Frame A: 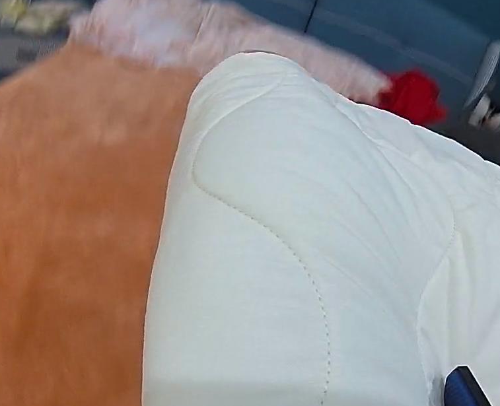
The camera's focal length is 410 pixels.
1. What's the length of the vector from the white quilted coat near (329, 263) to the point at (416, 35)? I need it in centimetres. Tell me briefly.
~194.4 cm
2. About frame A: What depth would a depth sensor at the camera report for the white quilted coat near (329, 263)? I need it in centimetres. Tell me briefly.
Around 9.3 cm.
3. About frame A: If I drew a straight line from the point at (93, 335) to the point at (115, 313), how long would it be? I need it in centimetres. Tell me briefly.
Around 3.9 cm, point to point.
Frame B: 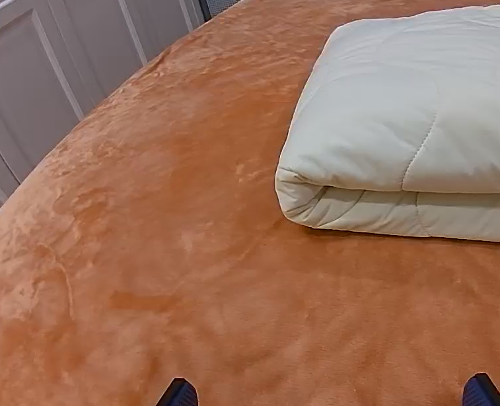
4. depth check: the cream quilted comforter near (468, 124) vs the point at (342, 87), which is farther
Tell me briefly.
The point at (342, 87) is farther.
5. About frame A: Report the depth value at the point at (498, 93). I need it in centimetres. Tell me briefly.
Close to 189.7 cm.
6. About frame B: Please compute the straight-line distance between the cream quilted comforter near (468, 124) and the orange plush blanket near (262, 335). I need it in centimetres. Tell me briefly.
approx 16.7 cm
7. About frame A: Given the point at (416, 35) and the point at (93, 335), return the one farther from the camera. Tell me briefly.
It's the point at (416, 35).
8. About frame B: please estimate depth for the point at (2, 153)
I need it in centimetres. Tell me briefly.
I'd estimate 102.4 cm.
